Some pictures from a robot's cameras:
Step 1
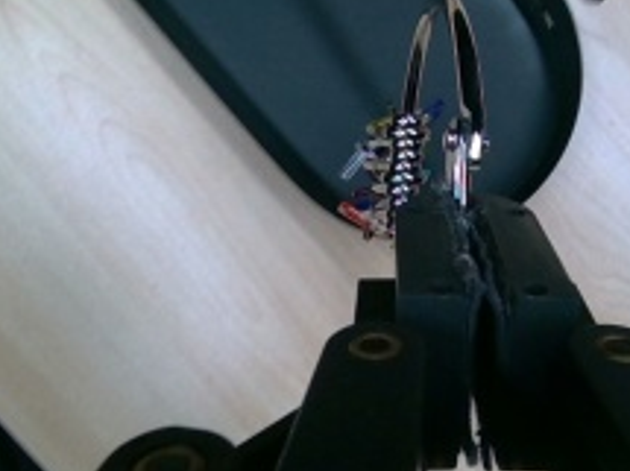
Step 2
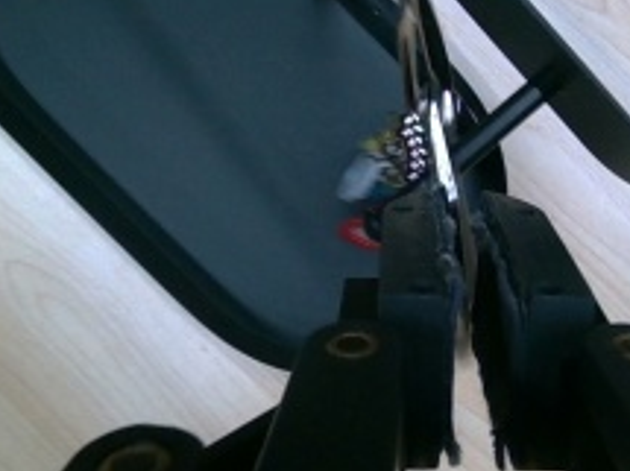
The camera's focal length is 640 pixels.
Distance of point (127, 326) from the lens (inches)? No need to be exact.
The depth of point (127, 326) is 13 in.
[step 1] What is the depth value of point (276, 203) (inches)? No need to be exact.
Point (276, 203) has a depth from the camera of 13 in.
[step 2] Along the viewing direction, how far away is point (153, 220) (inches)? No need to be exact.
Seen from the camera, point (153, 220) lies at a depth of 12 in.
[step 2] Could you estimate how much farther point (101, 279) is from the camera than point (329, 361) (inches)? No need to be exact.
Subtracting the depth of point (329, 361) from that of point (101, 279) gives 10 in.
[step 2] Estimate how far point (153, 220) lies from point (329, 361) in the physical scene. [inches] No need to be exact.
The Euclidean distance from point (329, 361) to point (153, 220) measures 10 in.
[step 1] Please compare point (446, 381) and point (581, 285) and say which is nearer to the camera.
In the depth comparison of point (446, 381) and point (581, 285), the closer one is point (446, 381).
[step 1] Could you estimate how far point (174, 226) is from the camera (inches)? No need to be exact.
Measured from the camera, point (174, 226) is 13 in away.
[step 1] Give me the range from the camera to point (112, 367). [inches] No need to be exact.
Point (112, 367) is at a depth of 14 in.
